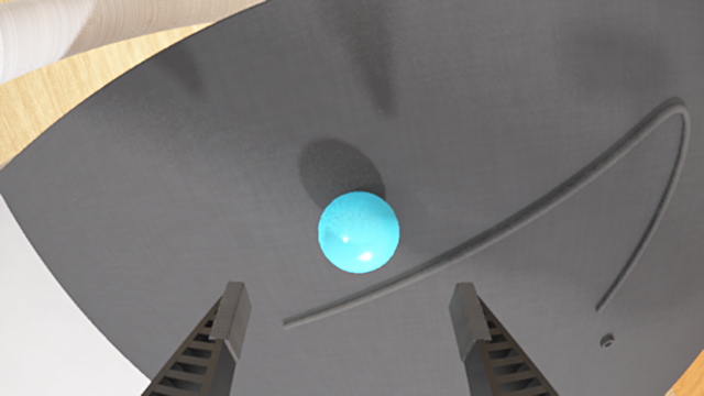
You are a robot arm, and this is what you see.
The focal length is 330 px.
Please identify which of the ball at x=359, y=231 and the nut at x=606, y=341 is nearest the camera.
the ball
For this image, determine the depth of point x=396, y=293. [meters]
about 0.273 meters
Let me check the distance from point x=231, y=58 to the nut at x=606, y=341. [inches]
about 17.9 inches
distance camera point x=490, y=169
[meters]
about 0.203 meters
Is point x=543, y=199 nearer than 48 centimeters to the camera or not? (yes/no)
yes
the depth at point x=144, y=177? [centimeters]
about 24.4 centimeters
